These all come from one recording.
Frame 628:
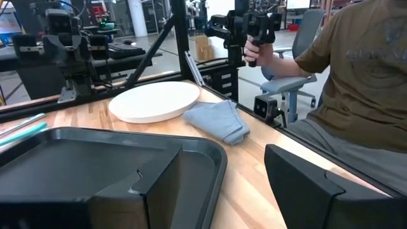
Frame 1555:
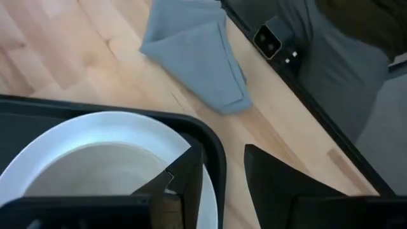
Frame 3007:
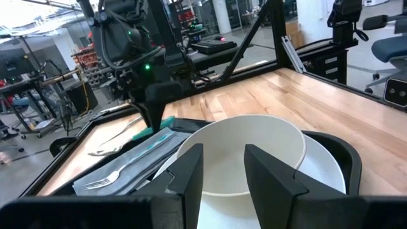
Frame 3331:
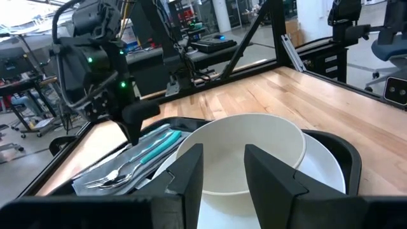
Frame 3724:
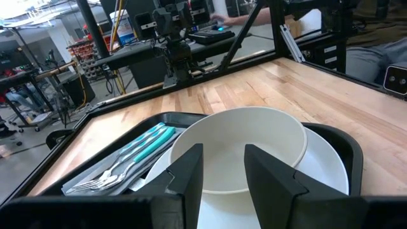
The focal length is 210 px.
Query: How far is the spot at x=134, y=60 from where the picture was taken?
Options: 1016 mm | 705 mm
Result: 1016 mm
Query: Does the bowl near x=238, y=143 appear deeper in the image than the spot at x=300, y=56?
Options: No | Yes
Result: No
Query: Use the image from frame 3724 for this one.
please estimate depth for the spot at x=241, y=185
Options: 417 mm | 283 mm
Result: 283 mm
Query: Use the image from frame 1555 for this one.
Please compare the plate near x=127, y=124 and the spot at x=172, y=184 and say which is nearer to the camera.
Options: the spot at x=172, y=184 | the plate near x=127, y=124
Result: the spot at x=172, y=184
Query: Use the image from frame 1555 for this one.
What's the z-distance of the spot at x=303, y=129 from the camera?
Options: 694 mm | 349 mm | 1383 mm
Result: 349 mm
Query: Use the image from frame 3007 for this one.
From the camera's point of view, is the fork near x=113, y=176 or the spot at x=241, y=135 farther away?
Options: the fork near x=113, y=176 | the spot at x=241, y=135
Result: the fork near x=113, y=176
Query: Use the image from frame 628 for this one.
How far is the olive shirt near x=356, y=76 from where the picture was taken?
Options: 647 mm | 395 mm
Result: 647 mm
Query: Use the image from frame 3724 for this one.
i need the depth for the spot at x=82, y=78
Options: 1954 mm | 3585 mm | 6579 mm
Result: 3585 mm
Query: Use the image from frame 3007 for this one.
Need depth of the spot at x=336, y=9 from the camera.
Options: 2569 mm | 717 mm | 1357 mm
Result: 717 mm
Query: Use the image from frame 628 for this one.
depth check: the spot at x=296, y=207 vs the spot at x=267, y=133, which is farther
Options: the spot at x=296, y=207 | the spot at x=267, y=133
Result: the spot at x=267, y=133
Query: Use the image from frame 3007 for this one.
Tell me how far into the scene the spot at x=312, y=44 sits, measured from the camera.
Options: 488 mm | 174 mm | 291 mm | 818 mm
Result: 818 mm
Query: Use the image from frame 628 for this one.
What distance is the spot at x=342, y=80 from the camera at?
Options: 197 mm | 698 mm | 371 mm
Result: 698 mm
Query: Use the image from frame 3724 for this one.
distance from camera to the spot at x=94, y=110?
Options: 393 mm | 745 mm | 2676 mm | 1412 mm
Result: 745 mm
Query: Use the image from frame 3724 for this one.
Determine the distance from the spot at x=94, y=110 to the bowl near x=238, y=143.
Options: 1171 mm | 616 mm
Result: 616 mm
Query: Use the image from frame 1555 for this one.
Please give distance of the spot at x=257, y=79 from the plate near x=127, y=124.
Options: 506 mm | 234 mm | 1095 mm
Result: 234 mm
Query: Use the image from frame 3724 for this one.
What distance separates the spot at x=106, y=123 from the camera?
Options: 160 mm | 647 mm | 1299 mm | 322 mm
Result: 647 mm
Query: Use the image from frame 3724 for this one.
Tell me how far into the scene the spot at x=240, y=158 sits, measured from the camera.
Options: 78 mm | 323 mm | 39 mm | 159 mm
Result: 323 mm
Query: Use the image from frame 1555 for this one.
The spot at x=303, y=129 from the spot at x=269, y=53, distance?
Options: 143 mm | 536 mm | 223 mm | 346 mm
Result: 143 mm
